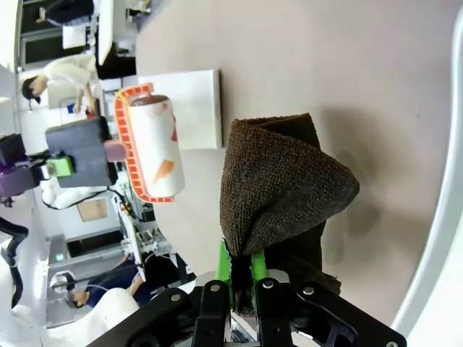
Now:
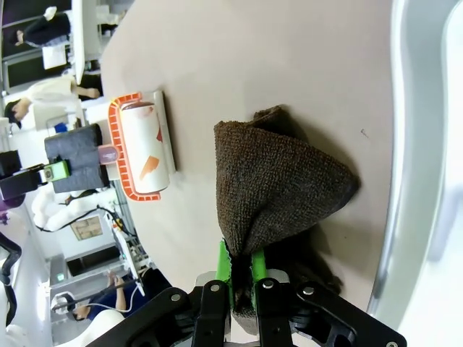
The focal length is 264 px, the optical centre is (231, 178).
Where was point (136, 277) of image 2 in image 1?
[139, 262]
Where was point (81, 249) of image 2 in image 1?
[83, 230]
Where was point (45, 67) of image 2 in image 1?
[64, 47]
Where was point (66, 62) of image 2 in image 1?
[86, 43]
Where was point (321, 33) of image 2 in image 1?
[393, 37]
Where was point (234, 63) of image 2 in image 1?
[307, 51]
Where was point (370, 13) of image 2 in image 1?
[433, 28]
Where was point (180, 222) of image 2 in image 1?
[216, 199]
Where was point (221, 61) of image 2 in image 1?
[293, 48]
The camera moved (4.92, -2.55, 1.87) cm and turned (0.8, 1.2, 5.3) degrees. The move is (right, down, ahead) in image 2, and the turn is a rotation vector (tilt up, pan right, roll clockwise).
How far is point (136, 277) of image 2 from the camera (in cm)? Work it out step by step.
Match in image 1: (139, 262)
Lens distortion: too large to triangulate
Estimated depth ≈ 211.9 cm
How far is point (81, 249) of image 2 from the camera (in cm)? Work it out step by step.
Match in image 1: (83, 230)
Lens distortion: too large to triangulate
Estimated depth ≈ 524.0 cm
